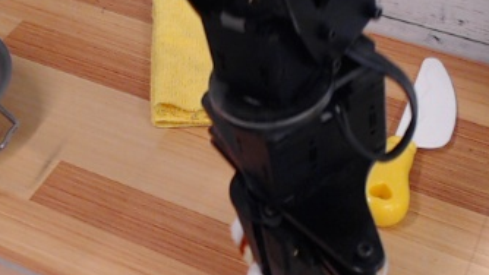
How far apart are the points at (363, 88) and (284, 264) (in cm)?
7.4
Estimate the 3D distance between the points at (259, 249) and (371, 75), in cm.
9.7
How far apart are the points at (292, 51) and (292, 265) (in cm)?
9.3
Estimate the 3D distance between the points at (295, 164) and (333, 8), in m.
0.062
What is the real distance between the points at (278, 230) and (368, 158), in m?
0.040
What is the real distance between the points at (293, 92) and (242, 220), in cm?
9.2
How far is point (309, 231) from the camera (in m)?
0.293
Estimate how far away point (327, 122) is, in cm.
28.6
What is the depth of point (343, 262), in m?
0.285
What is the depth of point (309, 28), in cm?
24.2
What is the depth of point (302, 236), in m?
0.309
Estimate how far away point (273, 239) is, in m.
0.317
